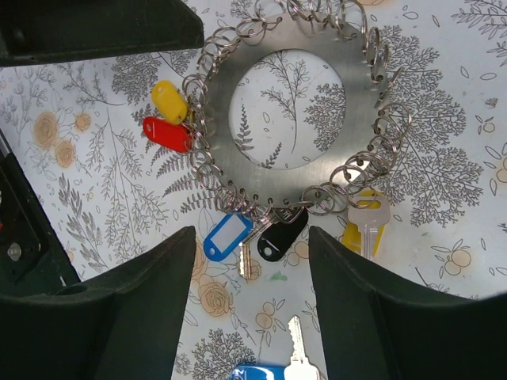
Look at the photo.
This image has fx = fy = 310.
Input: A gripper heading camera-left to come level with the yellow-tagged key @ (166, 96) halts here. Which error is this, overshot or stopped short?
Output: stopped short
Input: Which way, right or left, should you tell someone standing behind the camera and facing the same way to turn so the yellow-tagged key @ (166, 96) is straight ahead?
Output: left
